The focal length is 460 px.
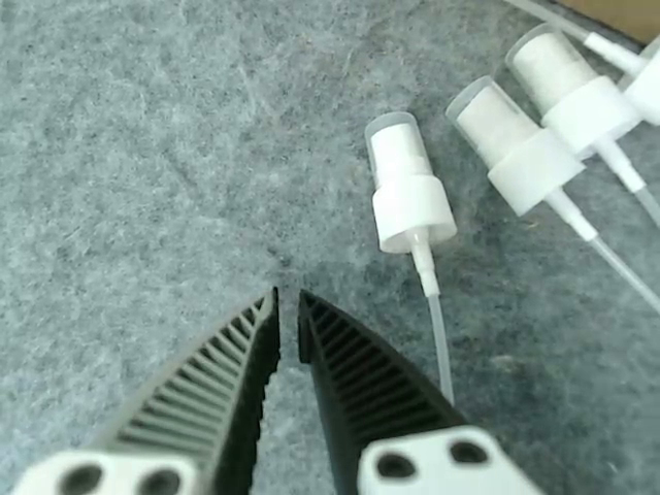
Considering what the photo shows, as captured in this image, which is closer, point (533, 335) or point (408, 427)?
point (408, 427)

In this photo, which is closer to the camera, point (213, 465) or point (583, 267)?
point (213, 465)

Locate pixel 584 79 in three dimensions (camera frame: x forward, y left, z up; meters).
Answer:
(0.121, -0.066, 0.045)

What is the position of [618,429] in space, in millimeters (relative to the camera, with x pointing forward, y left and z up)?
(125, -77, -47)

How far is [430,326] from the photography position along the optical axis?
13.5 centimetres

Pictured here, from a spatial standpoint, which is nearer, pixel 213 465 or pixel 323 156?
pixel 213 465

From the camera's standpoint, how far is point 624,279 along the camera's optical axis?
13.1cm

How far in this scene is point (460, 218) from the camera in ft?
0.456

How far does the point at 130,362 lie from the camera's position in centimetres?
14.4

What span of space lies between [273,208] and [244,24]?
0.217ft

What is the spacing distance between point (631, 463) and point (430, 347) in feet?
0.196

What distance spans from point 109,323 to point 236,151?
0.068m

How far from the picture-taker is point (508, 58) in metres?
0.143

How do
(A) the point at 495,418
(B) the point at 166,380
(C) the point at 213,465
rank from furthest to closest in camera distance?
(A) the point at 495,418 > (B) the point at 166,380 > (C) the point at 213,465

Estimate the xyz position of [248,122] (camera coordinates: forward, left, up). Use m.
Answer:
(0.153, 0.027, 0.043)

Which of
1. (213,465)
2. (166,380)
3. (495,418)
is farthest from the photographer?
(495,418)

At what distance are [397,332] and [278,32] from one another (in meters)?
0.106

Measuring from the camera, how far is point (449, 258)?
13.7cm

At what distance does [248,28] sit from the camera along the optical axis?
158 mm

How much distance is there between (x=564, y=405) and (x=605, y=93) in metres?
0.082

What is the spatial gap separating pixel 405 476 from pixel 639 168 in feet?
0.380

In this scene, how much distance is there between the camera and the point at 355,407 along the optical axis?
3.57 inches

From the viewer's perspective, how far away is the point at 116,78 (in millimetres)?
161
